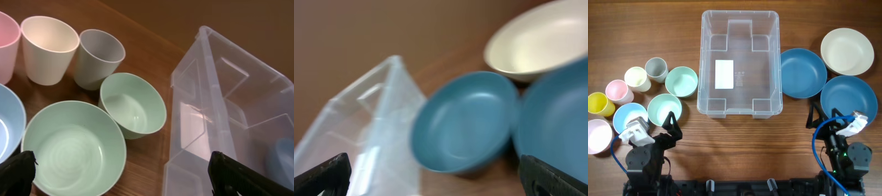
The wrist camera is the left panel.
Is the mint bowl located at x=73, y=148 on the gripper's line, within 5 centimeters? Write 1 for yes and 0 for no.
0
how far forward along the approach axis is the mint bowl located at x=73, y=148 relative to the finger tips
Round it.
12 centimeters
